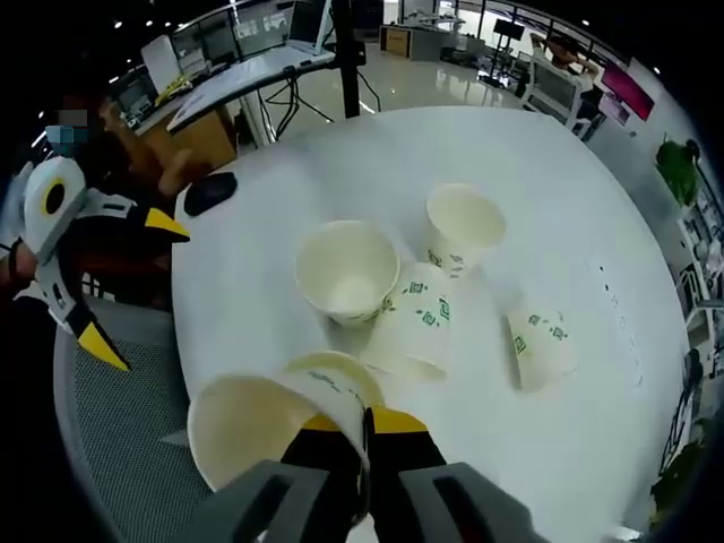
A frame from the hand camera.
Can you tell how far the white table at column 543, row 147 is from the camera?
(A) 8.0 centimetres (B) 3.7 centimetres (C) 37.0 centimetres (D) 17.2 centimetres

C

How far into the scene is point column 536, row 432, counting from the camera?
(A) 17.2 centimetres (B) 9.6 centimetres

A

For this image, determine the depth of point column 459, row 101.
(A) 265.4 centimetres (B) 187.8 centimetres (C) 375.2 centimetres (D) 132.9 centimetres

B

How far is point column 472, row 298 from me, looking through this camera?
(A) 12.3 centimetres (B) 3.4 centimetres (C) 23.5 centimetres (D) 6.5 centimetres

C

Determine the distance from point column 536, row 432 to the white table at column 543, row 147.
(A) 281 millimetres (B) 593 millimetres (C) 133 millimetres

B

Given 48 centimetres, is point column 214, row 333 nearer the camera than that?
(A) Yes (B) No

A

